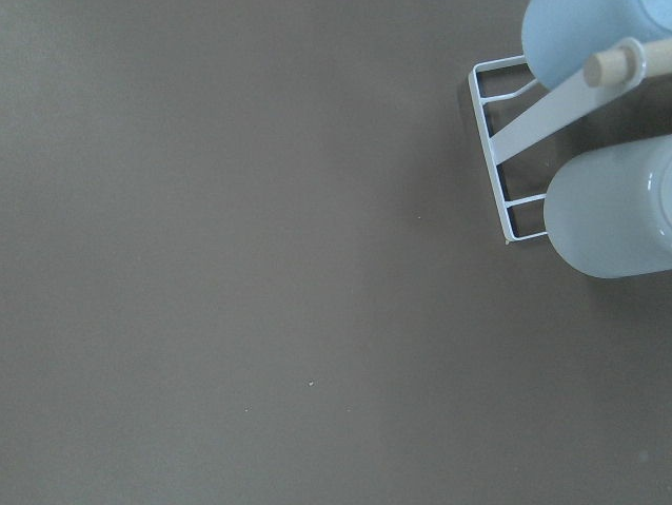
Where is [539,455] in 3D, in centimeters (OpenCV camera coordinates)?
(15.0, 14.9, 35.8)

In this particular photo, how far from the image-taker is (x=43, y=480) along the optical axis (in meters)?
0.352

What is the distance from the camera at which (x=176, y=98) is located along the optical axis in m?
0.361

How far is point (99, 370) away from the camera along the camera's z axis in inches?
13.98

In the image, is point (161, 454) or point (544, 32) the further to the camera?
point (161, 454)

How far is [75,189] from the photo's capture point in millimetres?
358

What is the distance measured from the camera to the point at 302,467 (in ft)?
1.166

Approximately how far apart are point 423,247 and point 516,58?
153mm

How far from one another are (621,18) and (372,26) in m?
0.189

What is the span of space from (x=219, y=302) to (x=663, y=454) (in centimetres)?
34.6

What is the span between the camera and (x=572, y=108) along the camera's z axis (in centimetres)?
22.8

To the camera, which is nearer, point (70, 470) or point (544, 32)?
point (544, 32)

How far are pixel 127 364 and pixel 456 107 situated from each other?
0.306 metres

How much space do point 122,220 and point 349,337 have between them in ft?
0.611

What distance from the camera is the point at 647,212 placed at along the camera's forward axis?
212mm

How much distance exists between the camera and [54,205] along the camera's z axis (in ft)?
1.174

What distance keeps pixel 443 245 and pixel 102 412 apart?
0.277 metres

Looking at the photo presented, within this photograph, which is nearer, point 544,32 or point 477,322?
point 544,32

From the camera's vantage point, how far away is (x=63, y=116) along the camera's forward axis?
360 millimetres

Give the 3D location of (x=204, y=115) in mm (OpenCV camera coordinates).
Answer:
(-96, -101, 361)

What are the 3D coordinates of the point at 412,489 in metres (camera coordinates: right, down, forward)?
(0.056, 0.173, 0.356)
